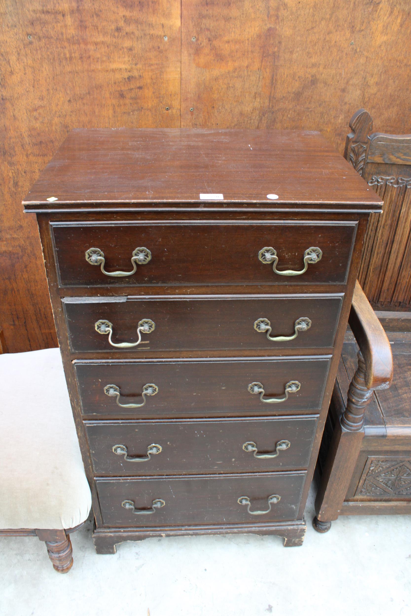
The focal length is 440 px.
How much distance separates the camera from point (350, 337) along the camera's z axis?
177 cm

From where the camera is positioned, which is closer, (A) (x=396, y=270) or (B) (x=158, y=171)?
(B) (x=158, y=171)

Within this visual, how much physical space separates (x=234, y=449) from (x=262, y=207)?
776 mm

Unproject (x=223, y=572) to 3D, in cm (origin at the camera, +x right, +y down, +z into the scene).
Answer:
(6, 94, 155)

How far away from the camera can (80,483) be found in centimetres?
136

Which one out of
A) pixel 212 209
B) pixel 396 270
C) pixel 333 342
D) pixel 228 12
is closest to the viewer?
pixel 212 209

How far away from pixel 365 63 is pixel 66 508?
67.6 inches

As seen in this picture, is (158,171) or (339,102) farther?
(339,102)

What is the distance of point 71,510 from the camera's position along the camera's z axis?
4.41ft

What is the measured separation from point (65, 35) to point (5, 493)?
1.45 meters

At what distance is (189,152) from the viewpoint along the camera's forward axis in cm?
120

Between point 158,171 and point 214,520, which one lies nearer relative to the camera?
point 158,171

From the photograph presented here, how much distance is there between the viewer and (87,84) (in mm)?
1479

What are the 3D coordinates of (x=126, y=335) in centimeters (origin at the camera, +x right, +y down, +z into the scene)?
(-20, 7, 112)

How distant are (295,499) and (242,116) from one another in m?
1.34

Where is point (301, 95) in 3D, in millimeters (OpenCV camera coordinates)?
(329, -732, 1504)

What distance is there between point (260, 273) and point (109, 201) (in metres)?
0.38

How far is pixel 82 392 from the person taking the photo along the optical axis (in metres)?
1.20

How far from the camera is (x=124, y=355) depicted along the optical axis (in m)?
1.15

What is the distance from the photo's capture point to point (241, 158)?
3.82ft

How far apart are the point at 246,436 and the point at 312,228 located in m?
0.68

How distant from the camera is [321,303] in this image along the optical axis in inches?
43.3

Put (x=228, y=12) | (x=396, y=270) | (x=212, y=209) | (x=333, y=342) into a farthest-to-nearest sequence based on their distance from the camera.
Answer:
(x=396, y=270) → (x=228, y=12) → (x=333, y=342) → (x=212, y=209)
